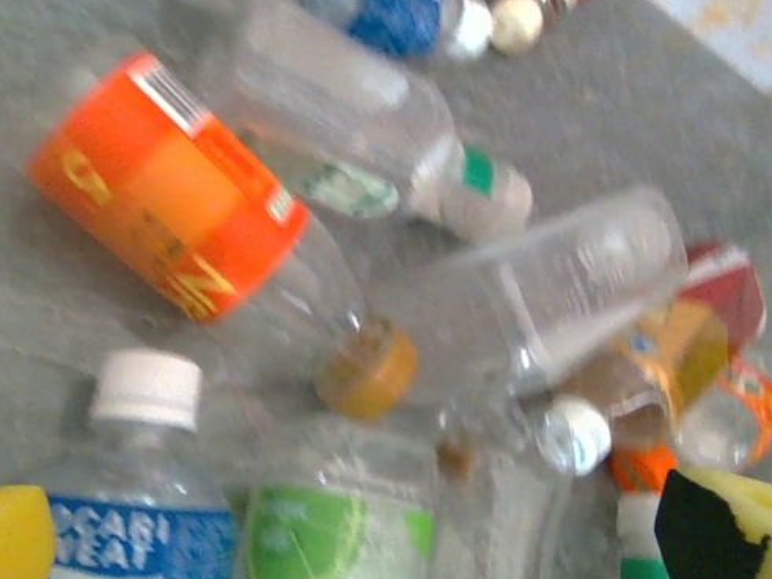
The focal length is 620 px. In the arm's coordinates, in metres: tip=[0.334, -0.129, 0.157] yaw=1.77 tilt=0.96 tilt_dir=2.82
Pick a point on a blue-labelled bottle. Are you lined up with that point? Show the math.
Blue-labelled bottle: pixel (134, 564)
Going straight down, the gripper lands at: (168, 497)
Gap right in the image ≈ -0.008 m
Gap up in the image ≈ -0.016 m
Image right, in the arm's axes = (cos(yaw), sin(yaw)) = (cos(1.77), sin(1.77)) = (-0.198, 0.980)
Image up, in the arm's axes = (-sin(yaw), cos(yaw)) = (-0.980, -0.198)
Move = gap right * image right + gap up * image up = -0.008 * (-0.198, 0.980) + (-0.016) * (-0.980, -0.198) = (0.017, -0.005) m
Target = tip + move = (0.334, -0.129) + (0.017, -0.005) = (0.351, -0.134) m
Distance to move = sqrt(0.017^2 + (-0.005)^2) = 0.018 m
Lined up (within 0.02 m)? 0.018 < 0.02, so yes
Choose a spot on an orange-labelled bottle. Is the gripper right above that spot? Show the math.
Orange-labelled bottle: pixel (172, 194)
Going straight down, the gripper lands at: (168, 497)
Gap right in the image ≈ -0.006 m
Gap up in the image ≈ 0.087 m
Image right, in the arm's axes = (cos(yaw), sin(yaw)) = (cos(1.77), sin(1.77)) = (-0.198, 0.980)
Image up, in the arm's axes = (-sin(yaw), cos(yaw)) = (-0.980, -0.198)
Move = gap right * image right + gap up * image up = -0.006 * (-0.198, 0.980) + 0.087 * (-0.980, -0.198) = (-0.084, -0.023) m
Target = tip + move = (0.334, -0.129) + (-0.084, -0.023) = (0.250, -0.152) m
Distance to move = sqrt((-0.084)^2 + (-0.023)^2) = 0.087 m
Lined up (within 0.02 m)? 0.087 >= 0.02, so no
